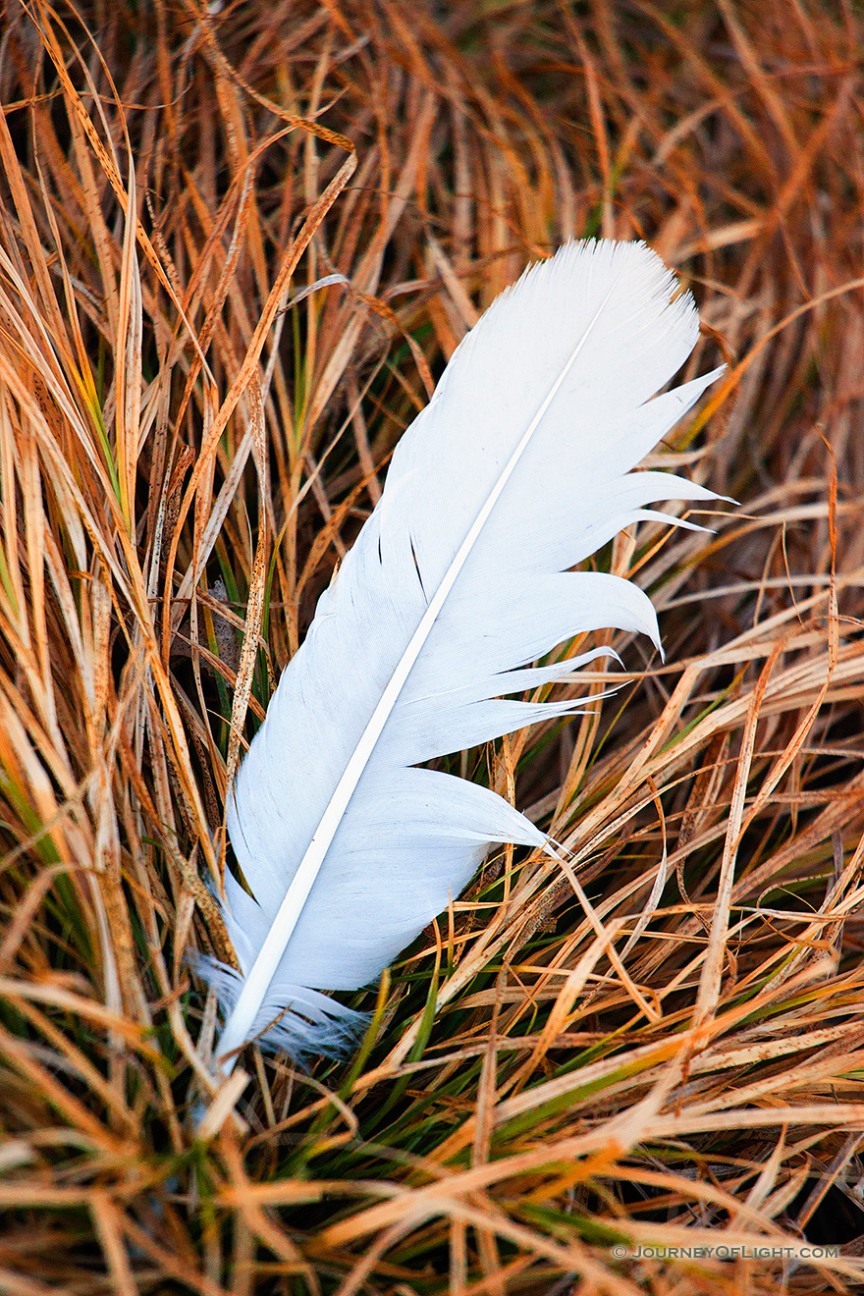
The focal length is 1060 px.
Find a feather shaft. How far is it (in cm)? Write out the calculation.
Pixel: (449, 636)
Edges: (228, 1070), (643, 247)
Size in pixels = √((643 − 228)² + (1070 − 247)²) = 922 px
Actual size ≈ 14.0 cm
Depth = focal length × actual size / size in pixels = 1060 × 14.0 / 922 = 16.1 cm
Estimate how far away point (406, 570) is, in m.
0.16
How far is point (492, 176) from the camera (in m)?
0.22
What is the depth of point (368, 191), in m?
0.21
